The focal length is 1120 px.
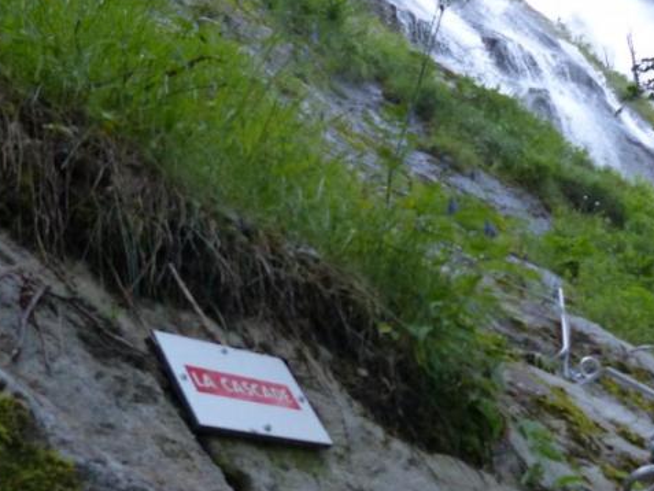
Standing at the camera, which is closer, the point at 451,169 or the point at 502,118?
the point at 451,169

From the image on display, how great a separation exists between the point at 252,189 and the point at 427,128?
7893mm

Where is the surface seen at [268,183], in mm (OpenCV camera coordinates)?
(-132, -143, 2570)

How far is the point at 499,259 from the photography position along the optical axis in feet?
9.03

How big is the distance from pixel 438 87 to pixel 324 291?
349 inches

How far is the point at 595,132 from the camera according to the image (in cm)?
1714

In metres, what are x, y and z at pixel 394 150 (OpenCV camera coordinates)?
(0.18, -0.26, 2.99)

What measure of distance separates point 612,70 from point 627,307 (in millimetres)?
16047

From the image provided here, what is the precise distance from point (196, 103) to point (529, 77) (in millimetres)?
15144

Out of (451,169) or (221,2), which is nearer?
(221,2)

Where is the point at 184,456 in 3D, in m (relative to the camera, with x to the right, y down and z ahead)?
(-0.23, 0.35, 1.90)

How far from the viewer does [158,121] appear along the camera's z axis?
240 cm

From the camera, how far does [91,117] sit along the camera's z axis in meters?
2.30

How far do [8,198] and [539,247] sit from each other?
3.29m

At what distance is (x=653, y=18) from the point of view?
4840 centimetres

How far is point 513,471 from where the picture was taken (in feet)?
8.56

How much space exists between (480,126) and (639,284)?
2762mm

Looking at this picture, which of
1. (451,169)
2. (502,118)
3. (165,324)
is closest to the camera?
(165,324)

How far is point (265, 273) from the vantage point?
2.42 m

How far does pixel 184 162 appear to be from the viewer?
238 centimetres

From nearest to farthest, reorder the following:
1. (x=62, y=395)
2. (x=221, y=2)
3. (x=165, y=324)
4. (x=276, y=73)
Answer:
1. (x=62, y=395)
2. (x=165, y=324)
3. (x=276, y=73)
4. (x=221, y=2)

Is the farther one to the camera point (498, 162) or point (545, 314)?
point (498, 162)

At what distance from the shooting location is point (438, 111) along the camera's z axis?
34.8 ft
